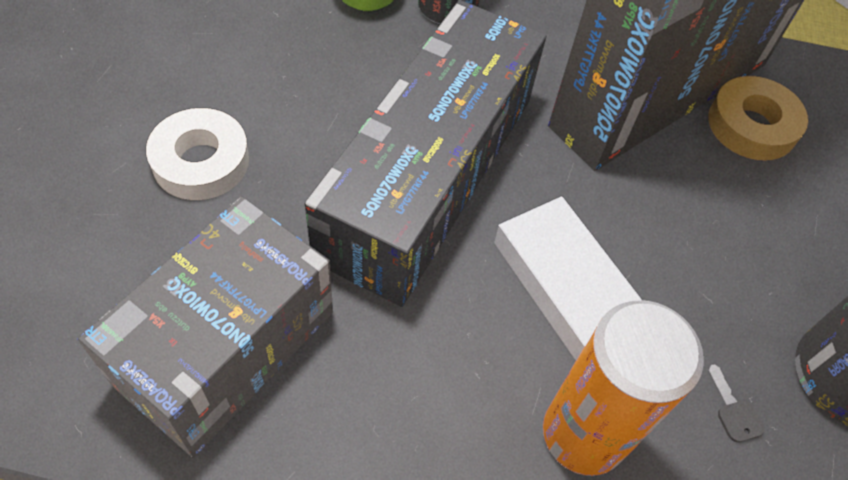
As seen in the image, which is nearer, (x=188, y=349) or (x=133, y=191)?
(x=188, y=349)

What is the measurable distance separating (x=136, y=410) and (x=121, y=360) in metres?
0.071

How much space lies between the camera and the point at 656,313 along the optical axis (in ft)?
1.240

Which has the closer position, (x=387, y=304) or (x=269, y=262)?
(x=269, y=262)

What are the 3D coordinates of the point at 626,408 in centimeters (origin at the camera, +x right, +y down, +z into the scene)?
(9.7, 8.1, 37.1)

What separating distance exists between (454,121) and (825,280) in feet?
0.956

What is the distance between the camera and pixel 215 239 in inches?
18.03

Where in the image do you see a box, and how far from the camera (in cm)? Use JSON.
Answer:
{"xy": [563, 270], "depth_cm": 51.5}

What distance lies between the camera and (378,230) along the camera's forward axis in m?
0.466

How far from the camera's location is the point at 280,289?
0.443 meters

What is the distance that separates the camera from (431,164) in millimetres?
495

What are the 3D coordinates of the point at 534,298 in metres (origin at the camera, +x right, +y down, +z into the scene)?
(0.075, 0.040, 0.527)

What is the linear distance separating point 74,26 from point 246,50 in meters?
0.144

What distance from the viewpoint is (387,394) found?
487mm

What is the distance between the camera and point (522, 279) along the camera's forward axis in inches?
20.98

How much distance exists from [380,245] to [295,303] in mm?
62

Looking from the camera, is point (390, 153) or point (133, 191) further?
point (133, 191)

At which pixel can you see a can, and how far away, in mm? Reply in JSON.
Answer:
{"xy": [622, 386], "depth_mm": 360}

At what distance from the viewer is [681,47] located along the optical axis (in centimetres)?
51.9
